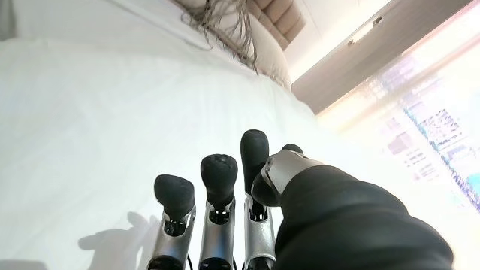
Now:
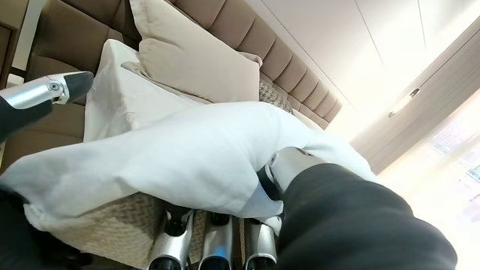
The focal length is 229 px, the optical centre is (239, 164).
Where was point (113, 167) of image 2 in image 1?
out of view
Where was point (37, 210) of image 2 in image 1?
out of view
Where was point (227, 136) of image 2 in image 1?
out of view
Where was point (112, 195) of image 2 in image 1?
out of view
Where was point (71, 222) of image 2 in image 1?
out of view
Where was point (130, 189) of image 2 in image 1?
out of view
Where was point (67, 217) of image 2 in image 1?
out of view
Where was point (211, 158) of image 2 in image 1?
out of view
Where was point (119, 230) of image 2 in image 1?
out of view
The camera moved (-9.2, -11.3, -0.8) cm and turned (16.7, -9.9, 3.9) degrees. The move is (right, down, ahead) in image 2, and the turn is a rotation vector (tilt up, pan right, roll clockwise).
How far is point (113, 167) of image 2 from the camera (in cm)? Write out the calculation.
Same point in image 1: out of view, so can't triangulate
Depth by eye ≈ 8.5 cm
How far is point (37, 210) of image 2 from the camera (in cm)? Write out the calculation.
Same point in image 1: out of view, so can't triangulate
Depth by eye ≈ 8.8 cm
